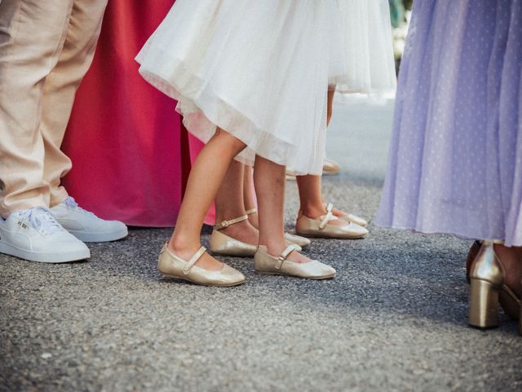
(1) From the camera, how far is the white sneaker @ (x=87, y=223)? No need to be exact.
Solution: 2.7 metres
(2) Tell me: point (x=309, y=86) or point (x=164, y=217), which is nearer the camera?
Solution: point (x=309, y=86)
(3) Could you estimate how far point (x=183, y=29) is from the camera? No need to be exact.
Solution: 2.3 metres
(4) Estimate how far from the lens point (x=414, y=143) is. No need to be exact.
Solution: 2.2 metres
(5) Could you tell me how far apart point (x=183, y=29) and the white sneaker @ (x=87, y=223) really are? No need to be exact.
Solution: 0.6 metres
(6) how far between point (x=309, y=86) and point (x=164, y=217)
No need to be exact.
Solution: 0.7 metres
